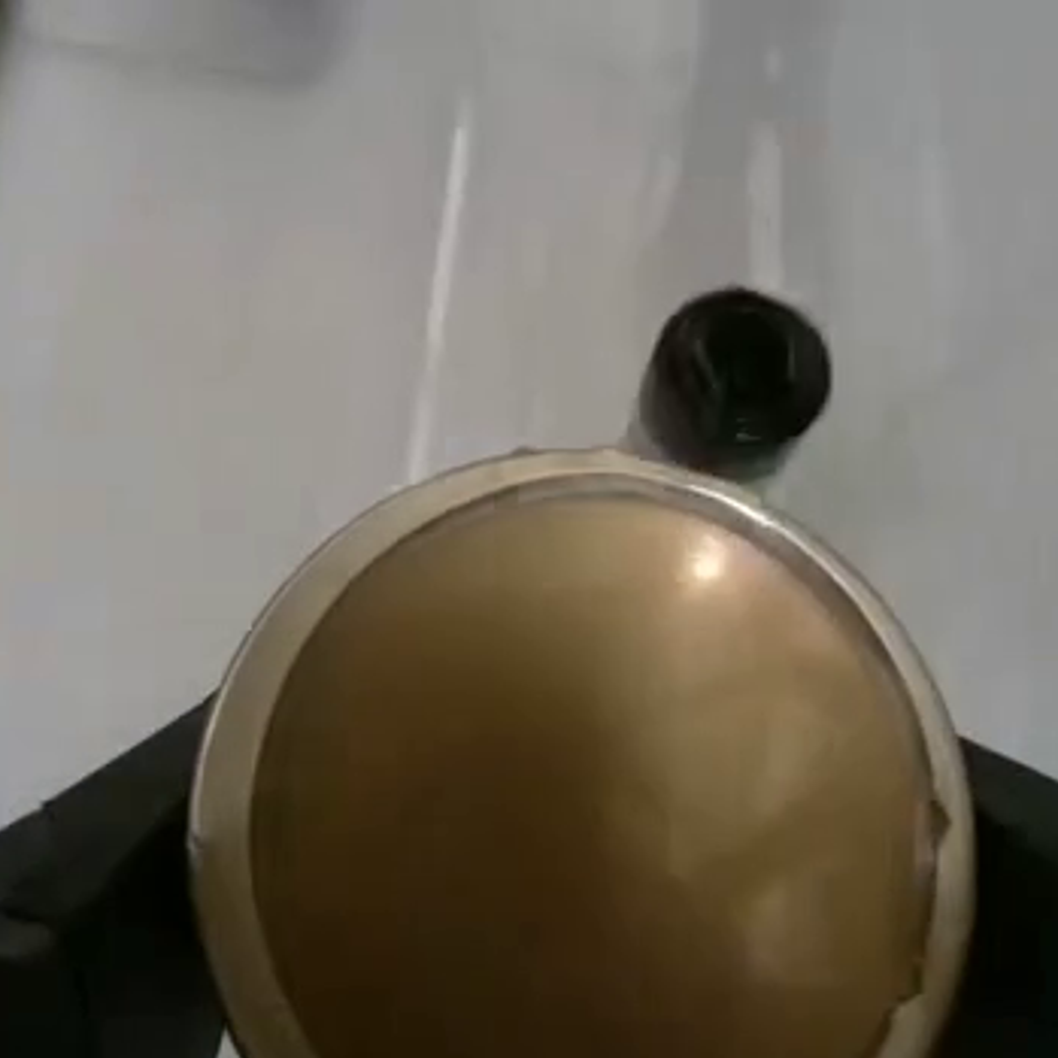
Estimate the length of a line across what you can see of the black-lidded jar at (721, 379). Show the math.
Actual size ≈ 4.4 cm
Endpoints: (648, 357), (823, 410)
Apparent size = sqrt((823 - 648)^2 + (410 - 357)^2) = 183 px
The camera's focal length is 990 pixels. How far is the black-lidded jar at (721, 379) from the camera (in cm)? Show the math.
Distance = focal length * actual size / apparent size = 990 * 4.4 / 183 = 23.8 cm
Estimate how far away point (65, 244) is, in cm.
38.2
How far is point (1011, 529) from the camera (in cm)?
33.9
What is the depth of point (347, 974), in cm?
7.0
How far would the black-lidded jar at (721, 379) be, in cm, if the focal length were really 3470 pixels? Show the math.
Distance = focal length * actual size / apparent size = 3470 * 4.4 / 183 = 83.4 cm
